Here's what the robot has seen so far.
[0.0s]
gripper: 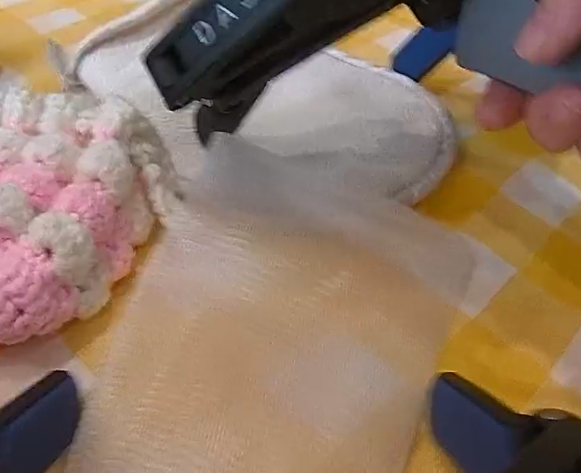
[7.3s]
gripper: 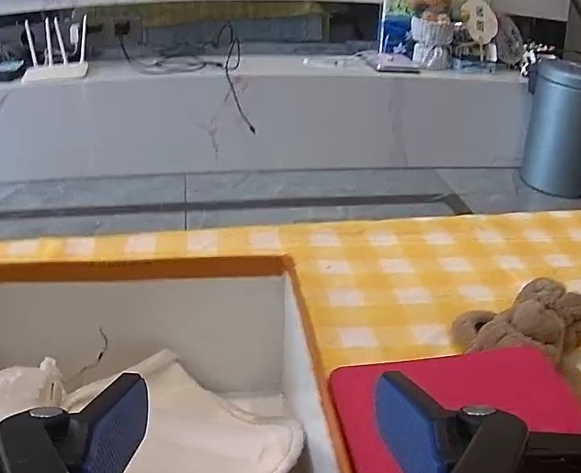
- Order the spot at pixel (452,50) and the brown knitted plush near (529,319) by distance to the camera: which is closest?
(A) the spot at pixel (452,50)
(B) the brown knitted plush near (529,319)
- (B) the brown knitted plush near (529,319)
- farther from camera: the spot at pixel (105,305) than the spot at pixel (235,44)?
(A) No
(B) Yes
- (A) No
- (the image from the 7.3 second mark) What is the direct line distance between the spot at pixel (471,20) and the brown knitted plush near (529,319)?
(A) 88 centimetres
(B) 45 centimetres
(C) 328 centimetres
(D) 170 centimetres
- (D) 170 centimetres
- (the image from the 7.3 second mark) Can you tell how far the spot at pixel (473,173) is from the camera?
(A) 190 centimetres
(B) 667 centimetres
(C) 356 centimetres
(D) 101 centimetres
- (A) 190 centimetres
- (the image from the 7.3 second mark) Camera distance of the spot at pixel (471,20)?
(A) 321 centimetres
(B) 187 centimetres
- (B) 187 centimetres
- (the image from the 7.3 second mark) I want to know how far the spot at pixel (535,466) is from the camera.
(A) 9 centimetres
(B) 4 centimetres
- (A) 9 centimetres
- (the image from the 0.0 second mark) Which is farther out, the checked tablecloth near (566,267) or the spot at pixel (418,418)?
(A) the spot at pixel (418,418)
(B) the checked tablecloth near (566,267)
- (B) the checked tablecloth near (566,267)
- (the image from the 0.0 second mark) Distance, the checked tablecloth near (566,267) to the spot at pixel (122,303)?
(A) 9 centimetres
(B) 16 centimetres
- (B) 16 centimetres
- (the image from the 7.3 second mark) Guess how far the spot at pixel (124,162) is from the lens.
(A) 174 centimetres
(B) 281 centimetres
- (A) 174 centimetres
